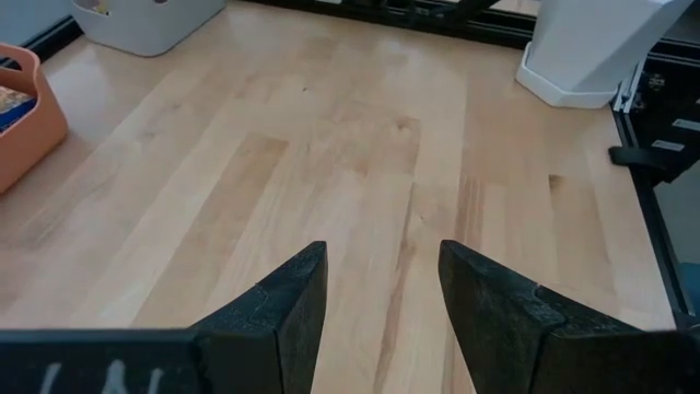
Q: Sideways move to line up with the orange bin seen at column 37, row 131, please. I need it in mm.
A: left 310mm
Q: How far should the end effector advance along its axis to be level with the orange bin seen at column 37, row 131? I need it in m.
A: 0.237m
